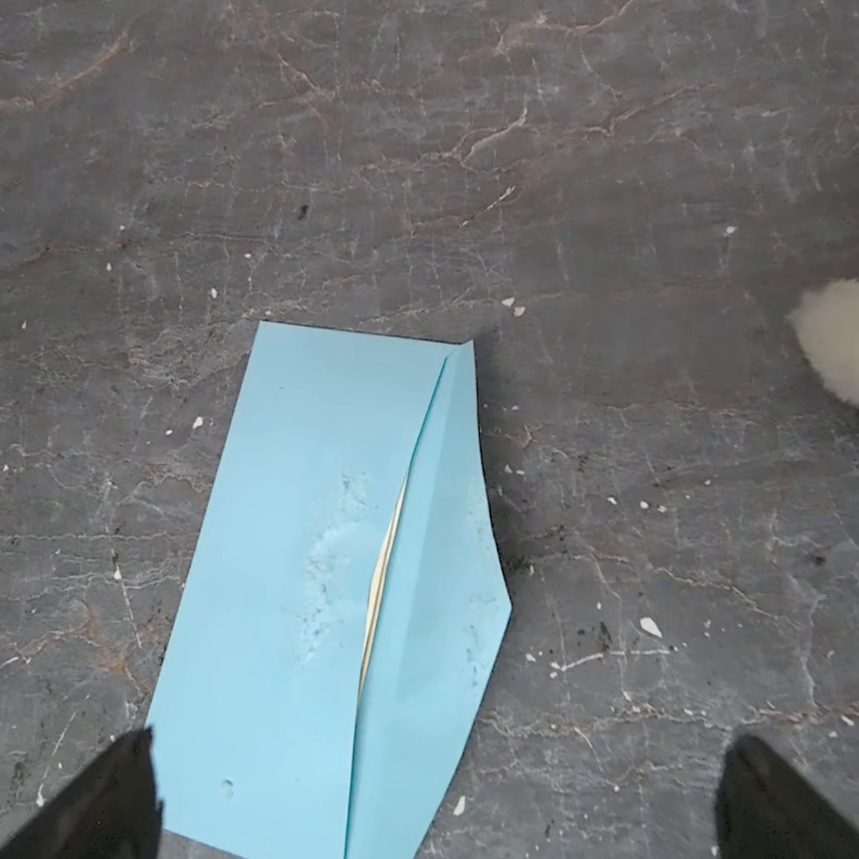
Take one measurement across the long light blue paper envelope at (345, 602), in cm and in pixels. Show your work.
Actual span ≈ 14.9 cm
Edges: (193, 559), (498, 646)
Apparent span = √((498 - 193)² + (646 - 559)²) = 317 px
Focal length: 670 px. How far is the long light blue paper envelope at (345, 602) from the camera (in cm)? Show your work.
Depth = focal length × actual span / apparent span = 670 × 14.9 / 317 = 31.5 cm
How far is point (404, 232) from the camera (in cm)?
35.7
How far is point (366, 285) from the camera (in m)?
0.35
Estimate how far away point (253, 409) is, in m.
0.34
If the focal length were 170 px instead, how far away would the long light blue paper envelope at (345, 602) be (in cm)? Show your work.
Depth = focal length × actual span / apparent span = 170 × 14.9 / 317 = 8.0 cm
